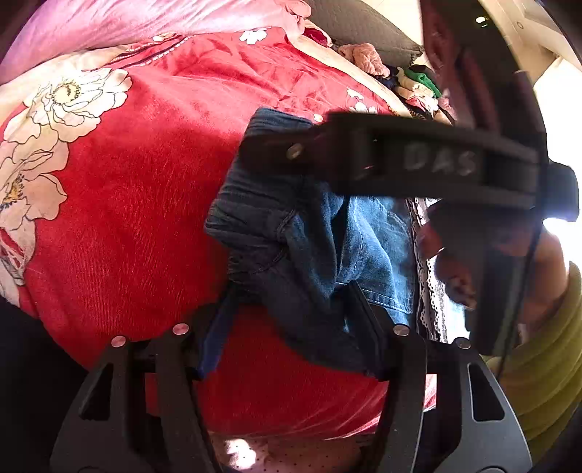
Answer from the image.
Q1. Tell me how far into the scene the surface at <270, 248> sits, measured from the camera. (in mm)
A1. Roughly 92 mm.

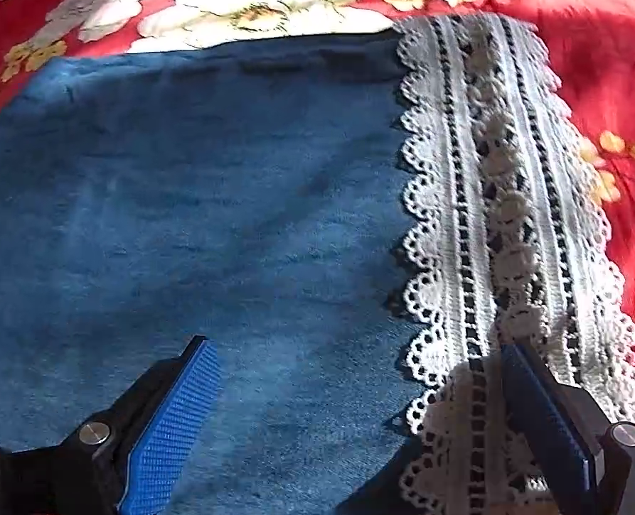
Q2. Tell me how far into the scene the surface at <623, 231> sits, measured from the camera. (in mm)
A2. Roughly 129 mm.

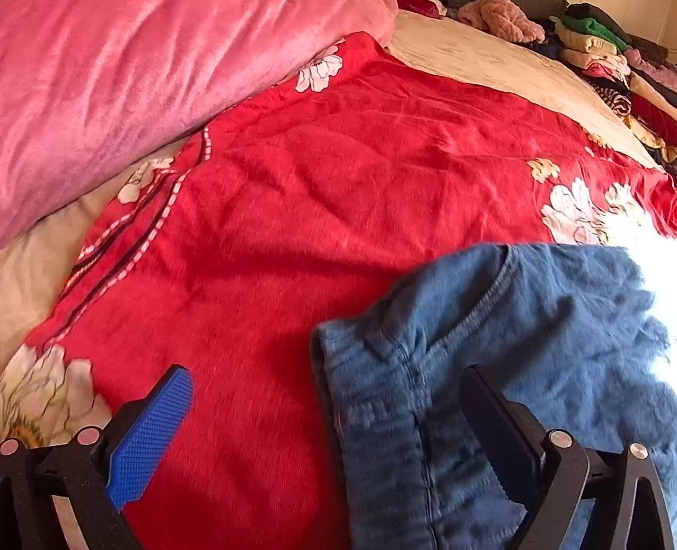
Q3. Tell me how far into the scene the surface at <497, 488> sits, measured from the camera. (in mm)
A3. Roughly 109 mm.

